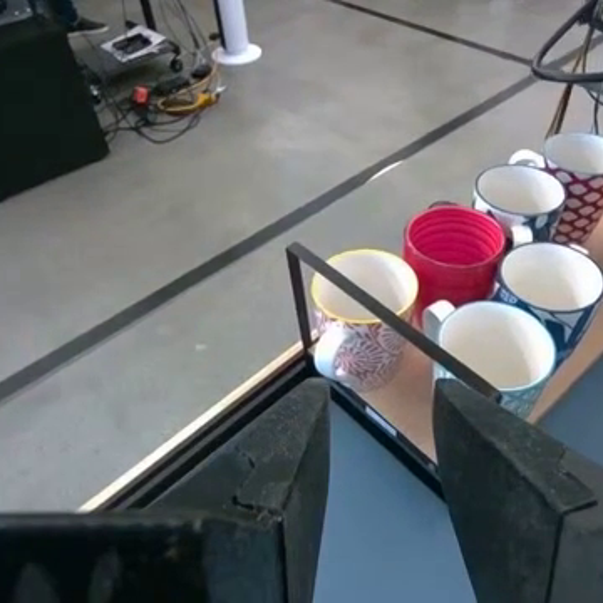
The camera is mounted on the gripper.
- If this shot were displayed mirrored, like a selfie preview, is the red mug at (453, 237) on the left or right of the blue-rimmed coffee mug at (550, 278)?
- right
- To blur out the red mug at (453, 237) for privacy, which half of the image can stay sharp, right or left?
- left
